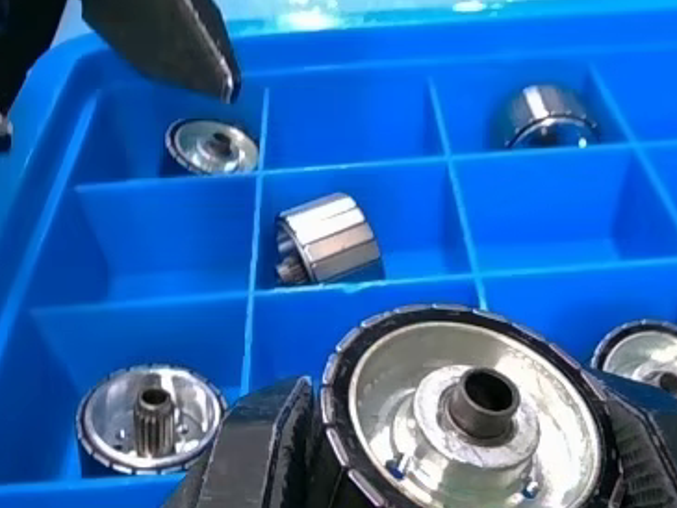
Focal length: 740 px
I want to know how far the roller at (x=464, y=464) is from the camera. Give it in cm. about 7.4 centimeters
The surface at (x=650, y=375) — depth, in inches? about 6.4 inches
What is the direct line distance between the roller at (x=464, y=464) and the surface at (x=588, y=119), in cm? about 17.4 centimeters
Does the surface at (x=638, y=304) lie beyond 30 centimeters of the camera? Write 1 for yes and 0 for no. 0
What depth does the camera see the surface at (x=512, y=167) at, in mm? about 209 millimeters
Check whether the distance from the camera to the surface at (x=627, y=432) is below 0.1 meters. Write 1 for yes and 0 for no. 1
